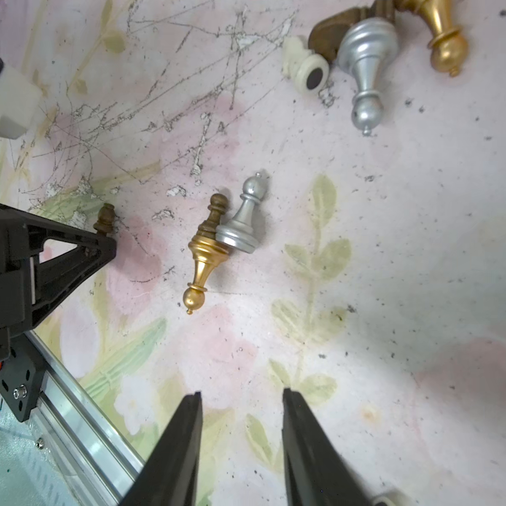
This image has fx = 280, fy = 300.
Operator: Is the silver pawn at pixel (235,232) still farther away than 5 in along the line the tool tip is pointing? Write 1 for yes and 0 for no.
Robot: 0
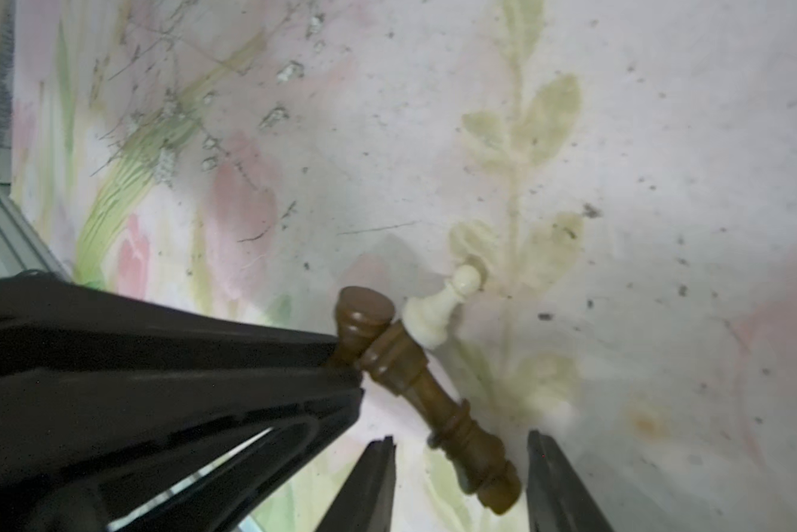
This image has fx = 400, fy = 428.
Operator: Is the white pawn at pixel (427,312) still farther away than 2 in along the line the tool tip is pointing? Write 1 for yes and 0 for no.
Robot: 0
